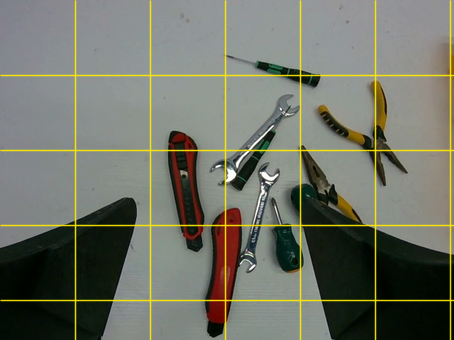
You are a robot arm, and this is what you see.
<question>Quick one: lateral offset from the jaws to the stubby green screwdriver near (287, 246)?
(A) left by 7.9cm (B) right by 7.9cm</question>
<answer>(B)</answer>
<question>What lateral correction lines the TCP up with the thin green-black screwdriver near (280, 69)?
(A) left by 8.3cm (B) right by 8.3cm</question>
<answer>(B)</answer>
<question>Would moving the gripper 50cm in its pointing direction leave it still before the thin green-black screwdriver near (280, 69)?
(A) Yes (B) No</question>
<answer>(B)</answer>
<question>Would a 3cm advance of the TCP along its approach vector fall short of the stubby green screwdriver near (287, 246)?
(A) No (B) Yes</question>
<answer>(B)</answer>
